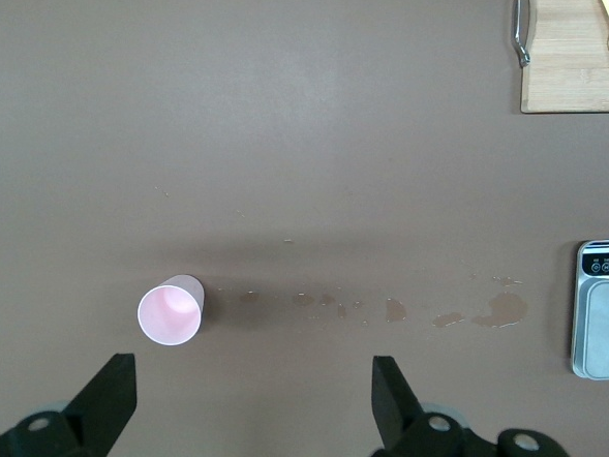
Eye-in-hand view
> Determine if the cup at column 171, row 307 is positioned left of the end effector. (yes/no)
yes
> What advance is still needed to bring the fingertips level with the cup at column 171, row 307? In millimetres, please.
392
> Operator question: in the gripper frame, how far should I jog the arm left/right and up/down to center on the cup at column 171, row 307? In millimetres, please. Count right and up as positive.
(-146, -105)
